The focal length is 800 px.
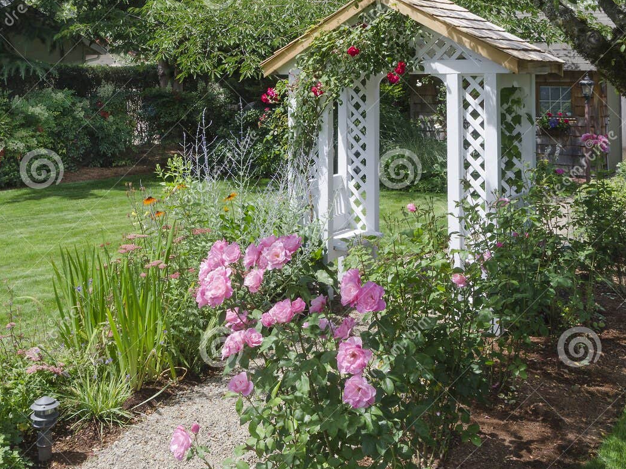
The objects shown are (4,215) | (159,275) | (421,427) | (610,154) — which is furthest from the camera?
(610,154)

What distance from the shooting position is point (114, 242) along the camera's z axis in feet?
28.7

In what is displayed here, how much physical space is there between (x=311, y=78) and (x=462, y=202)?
189 centimetres

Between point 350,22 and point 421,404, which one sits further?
point 350,22

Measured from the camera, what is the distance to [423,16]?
5814 millimetres

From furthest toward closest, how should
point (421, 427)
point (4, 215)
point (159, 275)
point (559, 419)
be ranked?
point (4, 215)
point (159, 275)
point (559, 419)
point (421, 427)

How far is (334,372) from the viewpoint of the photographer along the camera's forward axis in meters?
2.70

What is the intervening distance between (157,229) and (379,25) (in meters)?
2.28

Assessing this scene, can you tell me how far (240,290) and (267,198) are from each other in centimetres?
351

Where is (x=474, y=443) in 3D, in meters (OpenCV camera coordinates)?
(0.68, 0.88, 3.31)

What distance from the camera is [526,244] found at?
192 inches

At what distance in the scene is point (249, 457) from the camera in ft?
14.2

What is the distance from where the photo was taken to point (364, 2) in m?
6.25

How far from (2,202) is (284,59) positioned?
6.58 metres

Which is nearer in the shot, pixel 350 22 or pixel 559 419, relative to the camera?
pixel 559 419

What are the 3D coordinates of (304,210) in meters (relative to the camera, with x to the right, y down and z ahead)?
(-0.07, -0.20, 6.64)

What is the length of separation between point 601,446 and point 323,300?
2.06m

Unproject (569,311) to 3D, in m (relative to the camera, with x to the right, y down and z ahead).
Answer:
(1.70, 0.51, 5.27)

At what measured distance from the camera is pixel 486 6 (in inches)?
459

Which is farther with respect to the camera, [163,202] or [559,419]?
[163,202]

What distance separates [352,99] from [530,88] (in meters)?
1.60

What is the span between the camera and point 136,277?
5111 millimetres

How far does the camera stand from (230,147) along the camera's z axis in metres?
14.0
